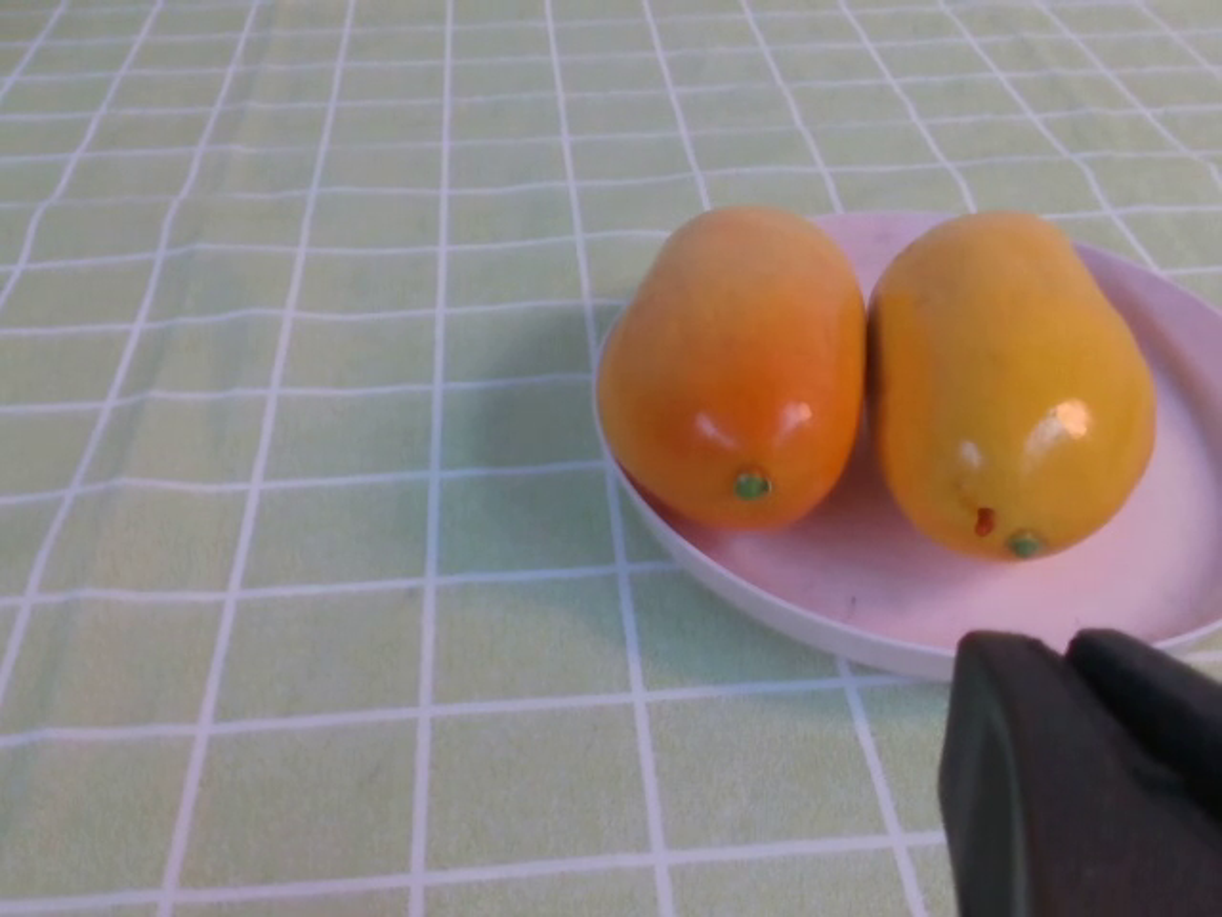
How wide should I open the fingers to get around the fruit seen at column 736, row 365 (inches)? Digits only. 2.6
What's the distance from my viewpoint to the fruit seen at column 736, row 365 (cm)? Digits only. 25.6
